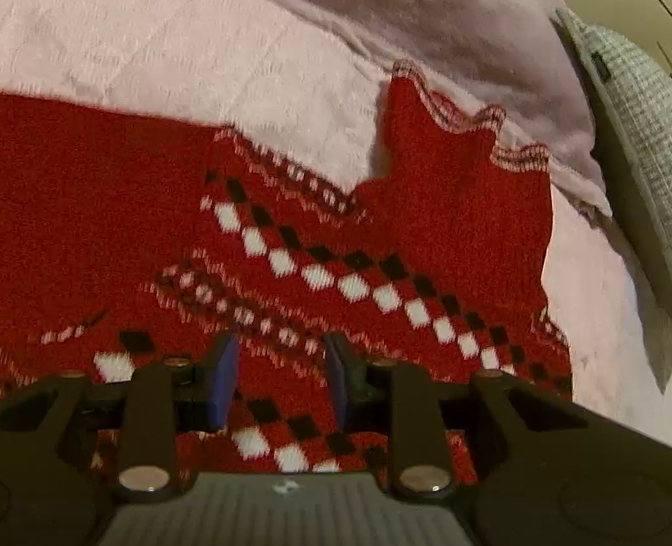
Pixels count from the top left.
* **spatial distance the red knitted sweater near [423, 214] to the pink bedspread near [51, 28]:** 27.6 cm
* **which nearer the red knitted sweater near [423, 214] vs the pink bedspread near [51, 28]:** the pink bedspread
* **closer to viewer the spot at [138, 87] vs the spot at [579, 270]:** the spot at [138, 87]
* **z offset the spot at [651, 277] from the spot at [24, 293]:** 30.8 cm
* **the spot at [354, 189] camera range:** 32.1 cm
* **the spot at [651, 353] distance to camera:** 47.0 cm
* **the spot at [413, 256] depth (from camera):** 30.8 cm
